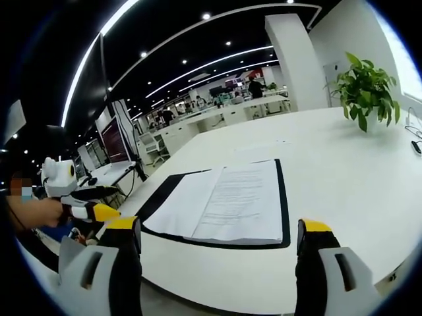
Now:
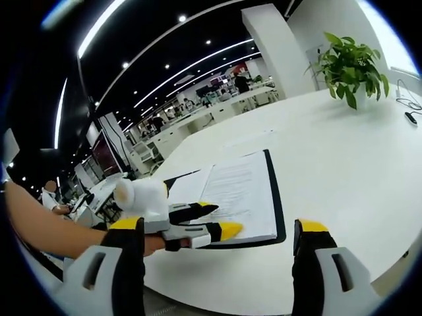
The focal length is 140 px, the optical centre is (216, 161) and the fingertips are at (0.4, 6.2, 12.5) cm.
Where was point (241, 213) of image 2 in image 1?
[250, 216]
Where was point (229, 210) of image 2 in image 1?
[237, 213]
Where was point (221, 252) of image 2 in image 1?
[227, 252]
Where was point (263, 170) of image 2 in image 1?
[273, 178]
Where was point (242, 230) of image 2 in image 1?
[250, 232]
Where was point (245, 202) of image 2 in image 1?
[254, 206]
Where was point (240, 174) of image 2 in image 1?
[250, 179]
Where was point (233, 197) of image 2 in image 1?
[242, 200]
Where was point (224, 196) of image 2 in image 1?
[234, 199]
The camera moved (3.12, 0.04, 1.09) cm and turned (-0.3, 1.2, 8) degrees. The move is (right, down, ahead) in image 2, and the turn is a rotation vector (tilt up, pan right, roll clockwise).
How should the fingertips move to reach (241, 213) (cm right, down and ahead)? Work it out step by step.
In image 1: (250, 216)
Lens distortion: too large to triangulate
Depth ≈ 26.1 cm
Right of the camera ≈ 5.0 cm
Down from the camera ≈ 10.3 cm
Offset = (right, down, depth) - fingertips = (5.0, 10.3, 26.1) - (0.4, 6.2, 12.5) = (4.6, 4.1, 13.6) cm
Between the fingers? no
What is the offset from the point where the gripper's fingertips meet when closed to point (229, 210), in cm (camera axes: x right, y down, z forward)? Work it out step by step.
In image 1: (237, 213)
Lens distortion: too large to triangulate
Depth ≈ 28.3 cm
Right of the camera ≈ 2.7 cm
Down from the camera ≈ 10.5 cm
Offset = (right, down, depth) - fingertips = (2.7, 10.5, 28.3) - (0.4, 6.2, 12.5) = (2.3, 4.3, 15.8) cm
Between the fingers? no
